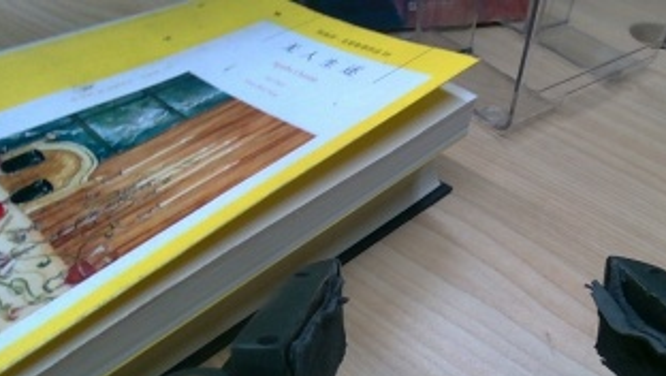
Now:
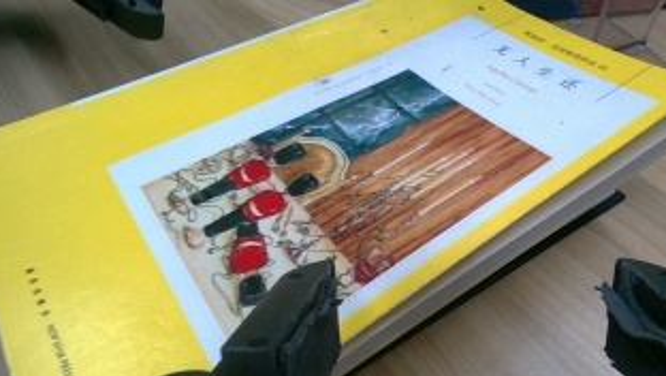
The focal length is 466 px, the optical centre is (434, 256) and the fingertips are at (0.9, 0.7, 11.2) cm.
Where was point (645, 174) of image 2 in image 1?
[469, 164]
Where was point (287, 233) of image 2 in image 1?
out of view
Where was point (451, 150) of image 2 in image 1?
[214, 141]
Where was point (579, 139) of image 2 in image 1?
[348, 116]
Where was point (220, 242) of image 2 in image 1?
out of view
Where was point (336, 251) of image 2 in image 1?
[52, 255]
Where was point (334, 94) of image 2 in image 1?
[94, 99]
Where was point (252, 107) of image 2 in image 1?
out of view
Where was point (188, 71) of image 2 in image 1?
out of view
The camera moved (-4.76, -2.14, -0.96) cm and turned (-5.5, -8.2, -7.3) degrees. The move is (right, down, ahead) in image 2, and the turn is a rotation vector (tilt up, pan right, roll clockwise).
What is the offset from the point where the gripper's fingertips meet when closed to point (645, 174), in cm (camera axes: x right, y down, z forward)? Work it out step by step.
Same point in image 1: (469, 164)
Lens distortion: small
Corrected for the turn = (469, 164) rotated by (5.5, 8.2, 7.3) degrees = (554, 124)
Shift in x = 554 - 645 = -91 px
Pixels from centre = 554 - 434 = 120 px
Depth = (focal length × move right - pixels from centre × move ahead) / shift = (466 × (-4.76) - 120 × (-0.96)) / (-91) = (-2218.16 - (-115.2)) / (-91) = -2102.96 / (-91) = 23.1 cm
Right of the camera = (x - centre x) × depth / focal length = (645 - 434) × 23.1 / 466 = 10.5 cm
Down from the camera = (y - centre y) × depth / focal length = (174 - 256) × 23.1 / 466 = -4.1 cm
From the fingertips = (right, down, depth) - fingertips = (10.5, -4.1, 23.1) - (0.9, 0.7, 11.2) = (9.6, -4.8, 11.9) cm
Between the fingers? no
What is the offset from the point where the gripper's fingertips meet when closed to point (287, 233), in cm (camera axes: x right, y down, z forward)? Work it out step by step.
Same point in image 1: out of view, so can't triangulate
Depth by eye ≈ 14.0 cm
Right of the camera = (x - centre x) × depth / focal length = (287 - 434) × 14.0 / 466 = -4.4 cm
Down from the camera = (y - centre y) × depth / focal length = (233 - 256) × 14.0 / 466 = -0.7 cm
From the fingertips = (right, down, depth) - fingertips = (-4.4, -0.7, 14.0) - (0.9, 0.7, 11.2) = (-5.3, -1.4, 2.8) cm
Between the fingers? no
